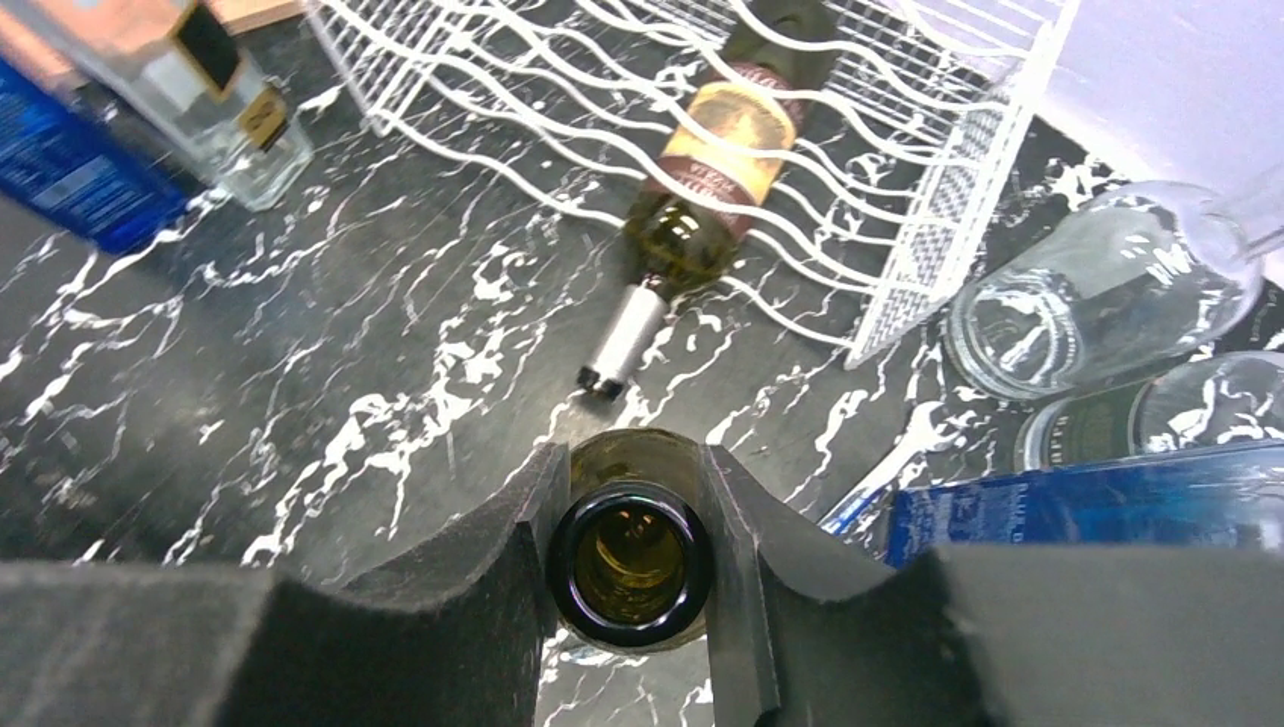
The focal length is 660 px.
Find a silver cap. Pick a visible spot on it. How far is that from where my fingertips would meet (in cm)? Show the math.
Where the fingertips would meet: at (634, 454), depth ≈ 14.9 cm
Silver cap: at (607, 370), depth ≈ 38.3 cm
Forward = object depth − fingertip depth = 38.3 − 14.9 = 23.4 cm
Right of the fingertips ≈ -1.9 cm
Down from the fingertips ≈ -1.9 cm
Distance = √(forward² + right² + down²) = √(23.4² + (-1.9)² + (-1.9)²) = 23.6 cm
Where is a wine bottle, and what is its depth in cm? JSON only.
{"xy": [630, 552], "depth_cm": 12.7}
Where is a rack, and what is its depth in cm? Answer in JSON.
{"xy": [577, 71], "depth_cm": 48.3}
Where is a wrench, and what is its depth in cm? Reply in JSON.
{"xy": [924, 438], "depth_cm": 44.1}
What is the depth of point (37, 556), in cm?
38.7
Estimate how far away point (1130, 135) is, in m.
0.490
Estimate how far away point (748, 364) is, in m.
0.446
